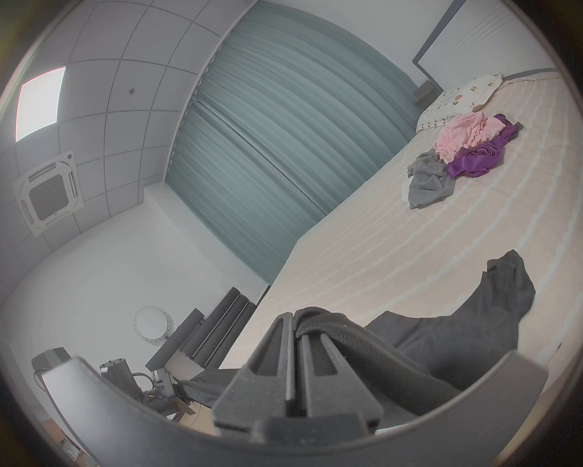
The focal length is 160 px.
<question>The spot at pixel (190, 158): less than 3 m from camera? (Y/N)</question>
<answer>Y</answer>
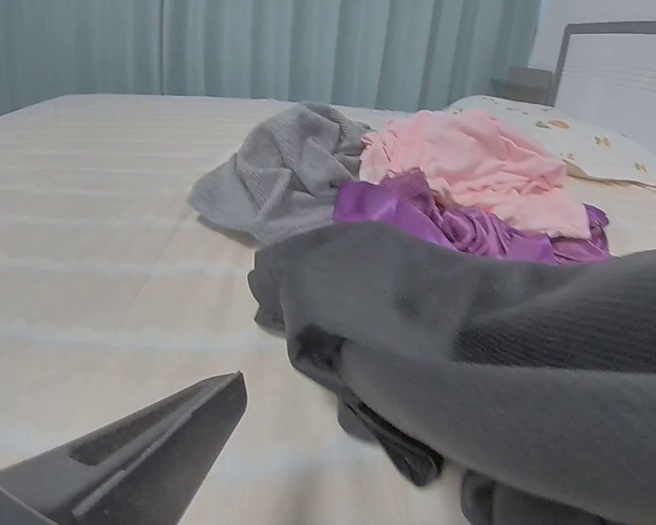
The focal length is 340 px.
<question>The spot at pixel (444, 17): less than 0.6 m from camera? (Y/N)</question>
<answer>N</answer>
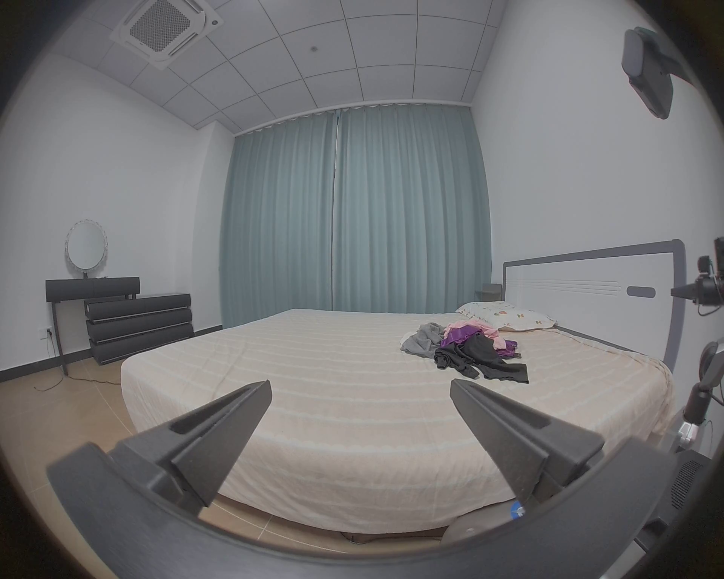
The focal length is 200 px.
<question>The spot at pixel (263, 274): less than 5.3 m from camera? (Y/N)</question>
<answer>Y</answer>
